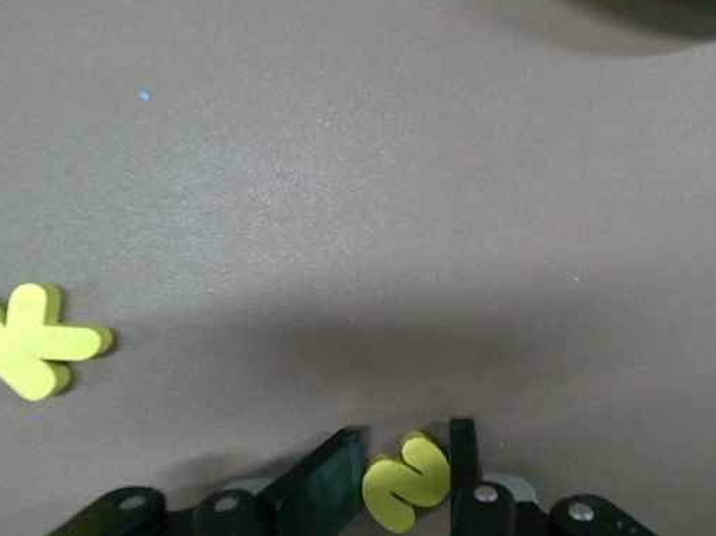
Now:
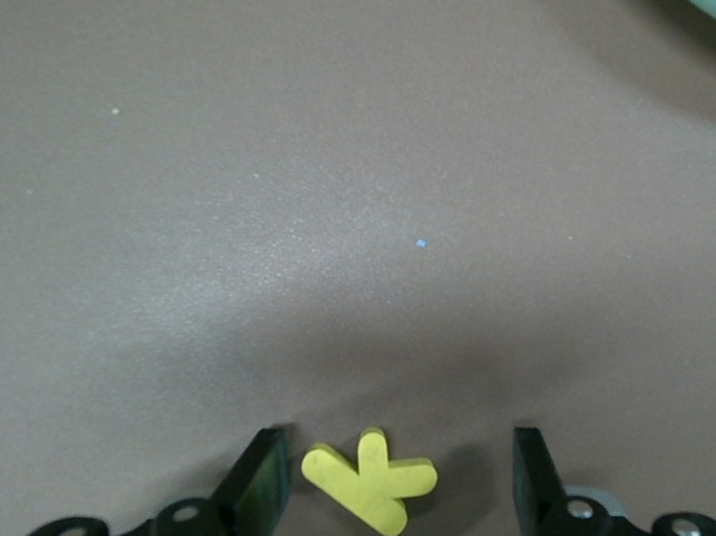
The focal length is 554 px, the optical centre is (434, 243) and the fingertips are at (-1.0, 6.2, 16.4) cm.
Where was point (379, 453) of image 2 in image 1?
[36, 305]
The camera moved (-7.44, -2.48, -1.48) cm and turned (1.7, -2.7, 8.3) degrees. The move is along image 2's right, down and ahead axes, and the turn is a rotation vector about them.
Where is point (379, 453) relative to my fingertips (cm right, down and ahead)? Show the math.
Match in image 1: (36, 305)
Lens distortion: small
Corrected for the turn = (36, 305) rotated by (-1.7, 2.7, -8.3) degrees = (86, 373)
Shift in x = 86 − 379 = -293 px
Pixels from centre = 86 − 434 = -348 px
Depth = (focal length × move right − pixels from centre × move ahead) ÷ shift = (554 × (-7.44) − (-348) × (-1.48)) ÷ (-293) = (-4121.76 − 515.04) ÷ (-293) = -4636.8 ÷ (-293) = 15.8 cm
Right of the camera = (x − centre x) × depth ÷ focal length = (379 − 434) × 15.8 ÷ 554 = -1.6 cm
Down from the camera = (y − centre y) × depth ÷ focal length = (453 − 243) × 15.8 ÷ 554 = 6.0 cm
From the fingertips = (right, down, depth) − fingertips = (-1.6, 6.0, 15.8) − (-1.0, 6.2, 16.4) = (-0.6, -0.2, -0.6) cm
Would the fingertips close on that exact spot? yes
